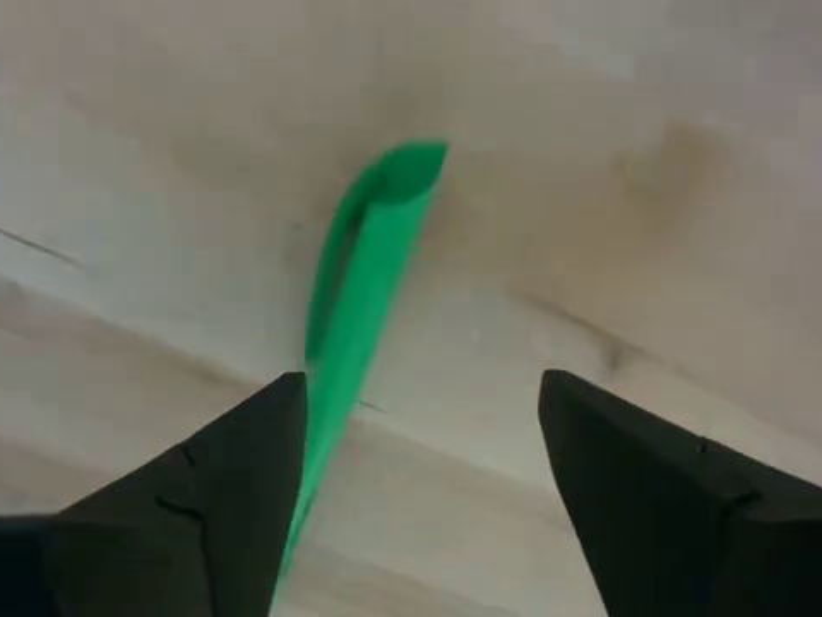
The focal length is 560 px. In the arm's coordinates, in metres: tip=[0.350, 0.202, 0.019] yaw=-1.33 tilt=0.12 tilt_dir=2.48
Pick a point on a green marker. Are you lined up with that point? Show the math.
Green marker: at (355, 292)
Where the gripper would land: (442, 320)
Error right in the picture ≈ -0.021 m
Error up in the picture ≈ 0.011 m
Picture right, in the arm's axes = (cos(yaw), sin(yaw)) = (cos(-1.33), sin(-1.33)) = (0.238, -0.971)
Picture up, in the arm's axes = (-sin(yaw), cos(yaw)) = (0.971, 0.238)
Move = error right × picture right + error up × picture up = -0.021 × (0.238, -0.971) + 0.011 × (0.971, 0.238) = (0.006, 0.023) m
Goal = tip + move = (0.350, 0.202) + (0.006, 0.023) = (0.356, 0.225) m
Length of the move = √(0.006² + 0.023²) = 0.024 m
Lined up (within 0.02 m)? 0.024 ≥ 0.02, so no
